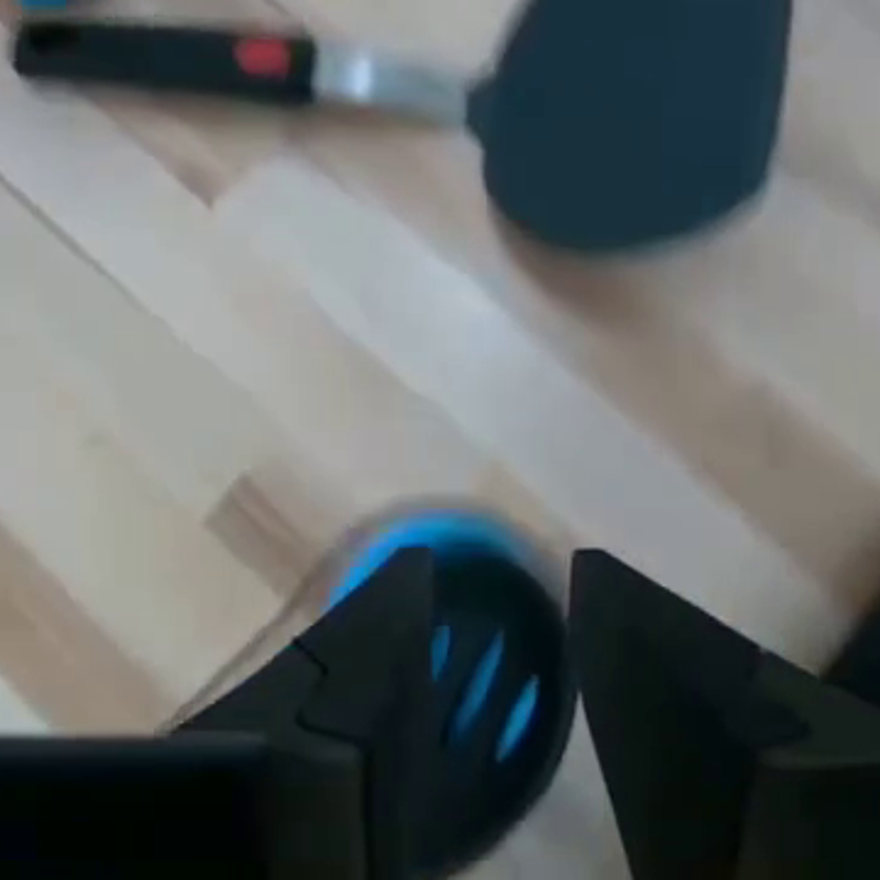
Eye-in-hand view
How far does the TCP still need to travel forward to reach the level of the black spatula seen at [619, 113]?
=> 7.3 inches
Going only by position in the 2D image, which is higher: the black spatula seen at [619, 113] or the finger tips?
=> the black spatula seen at [619, 113]
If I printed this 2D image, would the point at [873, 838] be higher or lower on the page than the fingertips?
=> lower
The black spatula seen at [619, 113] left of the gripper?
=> nope
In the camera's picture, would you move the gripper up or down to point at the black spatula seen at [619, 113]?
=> up
